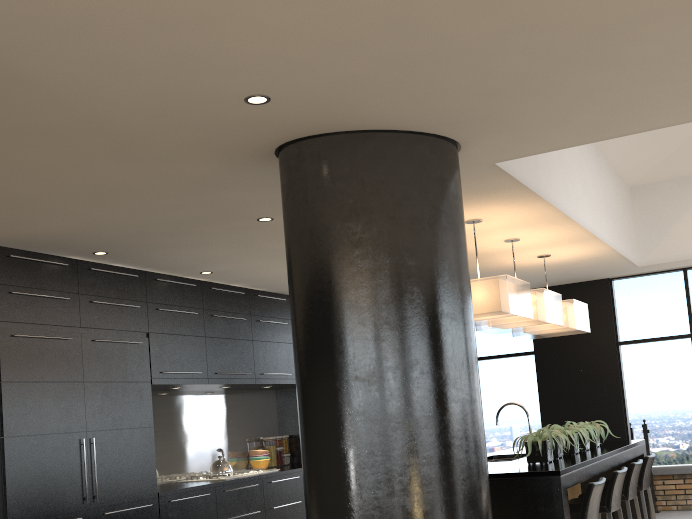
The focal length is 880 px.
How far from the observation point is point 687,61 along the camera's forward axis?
3506 millimetres

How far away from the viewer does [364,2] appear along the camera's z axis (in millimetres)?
2813

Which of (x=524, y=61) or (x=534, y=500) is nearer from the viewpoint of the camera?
(x=524, y=61)

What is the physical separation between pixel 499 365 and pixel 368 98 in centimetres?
681

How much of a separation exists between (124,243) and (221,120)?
7.84 feet

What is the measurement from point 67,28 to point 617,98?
7.48ft

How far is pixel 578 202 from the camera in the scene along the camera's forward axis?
6.54 metres

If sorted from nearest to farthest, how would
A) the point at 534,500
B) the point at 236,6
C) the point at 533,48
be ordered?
1. the point at 236,6
2. the point at 533,48
3. the point at 534,500

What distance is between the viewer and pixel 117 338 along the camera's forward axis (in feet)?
21.1

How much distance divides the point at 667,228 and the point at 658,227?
86mm

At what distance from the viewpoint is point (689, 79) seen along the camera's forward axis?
370 cm

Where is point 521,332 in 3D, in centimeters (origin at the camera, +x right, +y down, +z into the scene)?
(149, 62, 742)

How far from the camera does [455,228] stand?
163 inches

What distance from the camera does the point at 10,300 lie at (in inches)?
221

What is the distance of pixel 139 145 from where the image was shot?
3.97 metres

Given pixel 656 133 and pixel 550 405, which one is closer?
pixel 656 133

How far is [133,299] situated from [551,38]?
14.2 ft

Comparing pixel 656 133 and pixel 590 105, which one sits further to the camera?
pixel 656 133

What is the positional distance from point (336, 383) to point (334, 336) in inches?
8.1

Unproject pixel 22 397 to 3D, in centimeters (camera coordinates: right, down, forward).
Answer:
(-205, 87, 556)

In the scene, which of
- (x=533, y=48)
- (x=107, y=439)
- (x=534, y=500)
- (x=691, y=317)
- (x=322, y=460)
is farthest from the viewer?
(x=691, y=317)

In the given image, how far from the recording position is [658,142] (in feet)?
26.1

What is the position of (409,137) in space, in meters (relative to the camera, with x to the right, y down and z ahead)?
(0.29, -0.55, 4.07)
